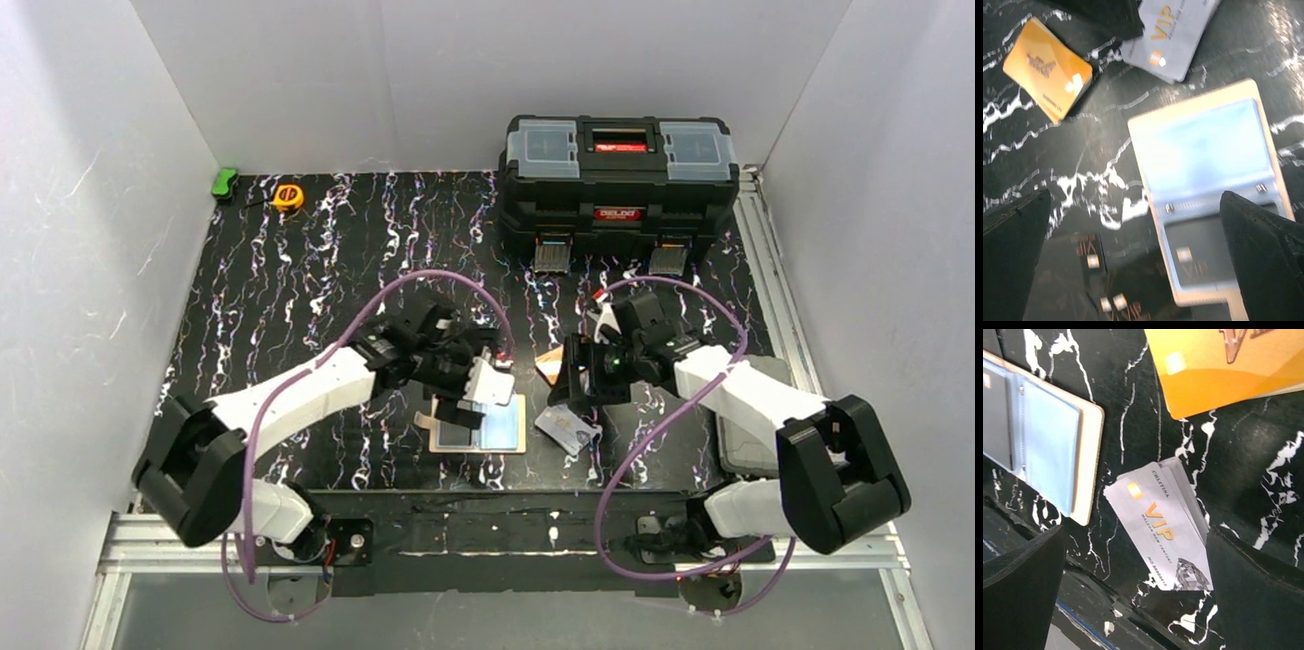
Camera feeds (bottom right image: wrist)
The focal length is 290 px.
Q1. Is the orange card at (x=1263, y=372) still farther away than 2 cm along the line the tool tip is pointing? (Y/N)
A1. Y

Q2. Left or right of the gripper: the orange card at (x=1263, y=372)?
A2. Looks like right.

